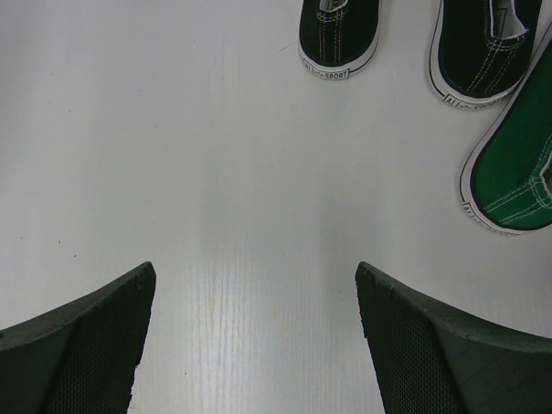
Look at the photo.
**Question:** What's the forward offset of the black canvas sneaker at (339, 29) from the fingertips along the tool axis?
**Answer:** 7.0 in.

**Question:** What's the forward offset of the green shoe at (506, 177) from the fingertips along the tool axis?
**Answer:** 2.9 in.

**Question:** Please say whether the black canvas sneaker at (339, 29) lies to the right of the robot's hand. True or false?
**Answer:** True.

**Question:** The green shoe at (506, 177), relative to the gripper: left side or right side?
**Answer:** Right.

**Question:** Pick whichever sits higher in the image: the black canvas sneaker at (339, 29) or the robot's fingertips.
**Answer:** The black canvas sneaker at (339, 29).

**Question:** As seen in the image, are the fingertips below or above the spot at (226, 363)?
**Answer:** Above.

